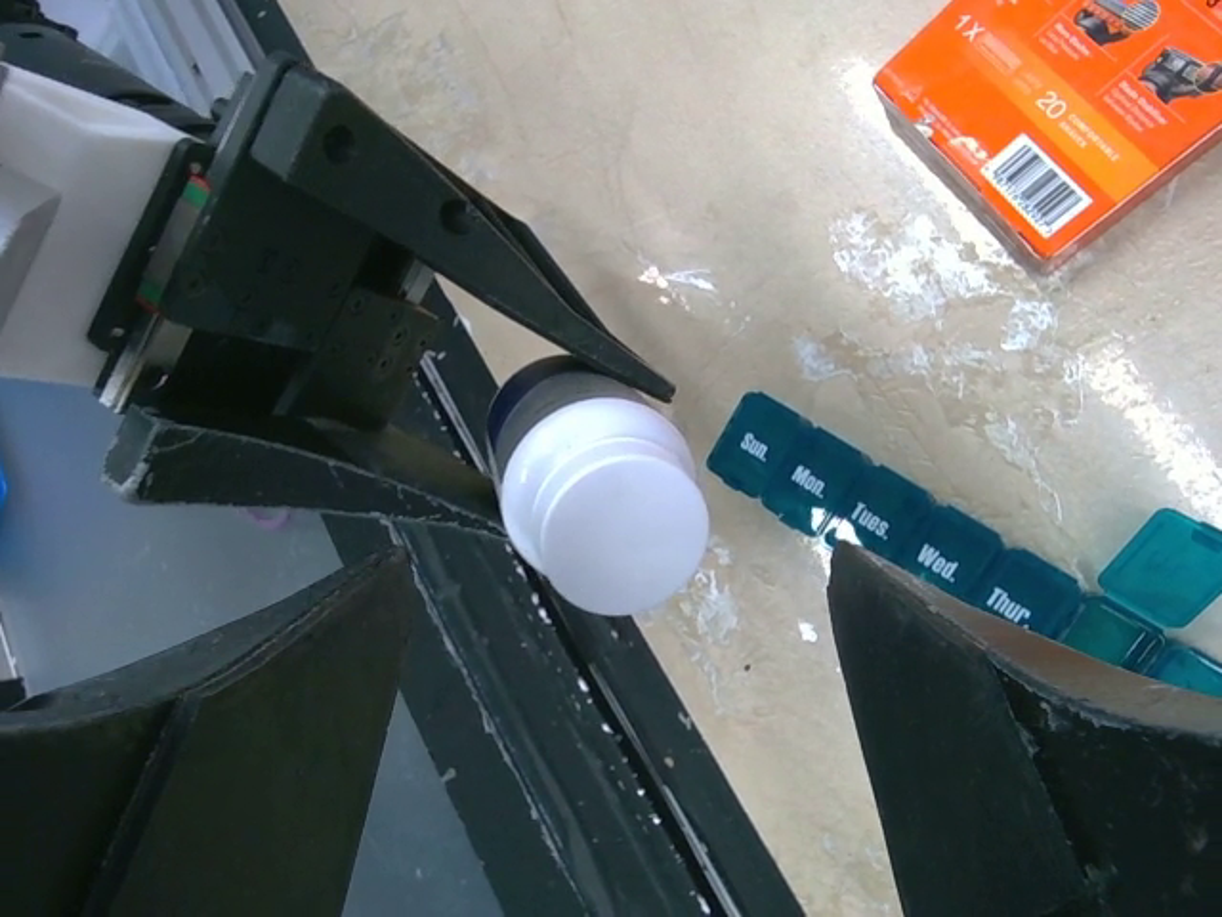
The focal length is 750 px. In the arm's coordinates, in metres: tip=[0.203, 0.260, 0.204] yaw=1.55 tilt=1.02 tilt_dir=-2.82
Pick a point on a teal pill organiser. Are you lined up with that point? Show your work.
Teal pill organiser: pixel (879, 520)
Spot straight below the gripper: (663, 555)
Error right in the image: about 0.021 m
Error up in the image: about 0.006 m
Image right, in the arm's axes = (cos(yaw), sin(yaw)) = (cos(1.55), sin(1.55)) = (0.021, 1.000)
Image up, in the arm's axes = (-sin(yaw), cos(yaw)) = (-1.000, 0.021)
Move = error right * image right + error up * image up = 0.021 * (0.021, 1.000) + 0.006 * (-1.000, 0.021) = (-0.006, 0.021) m
Target = tip + move = (0.203, 0.260) + (-0.006, 0.021) = (0.197, 0.281) m
Length of the move = sqrt((-0.006)^2 + 0.021^2) = 0.022 m
Lined up (within 0.02 m)? 0.022 >= 0.02, so no
